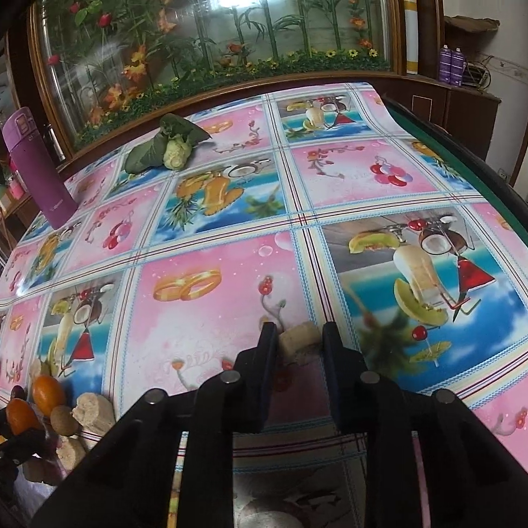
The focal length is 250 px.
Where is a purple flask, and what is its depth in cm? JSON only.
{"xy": [455, 83], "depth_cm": 77.6}
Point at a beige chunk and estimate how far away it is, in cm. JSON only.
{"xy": [301, 340], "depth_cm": 11.2}
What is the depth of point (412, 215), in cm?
18.1
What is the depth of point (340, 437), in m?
0.095
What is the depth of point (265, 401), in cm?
7.6
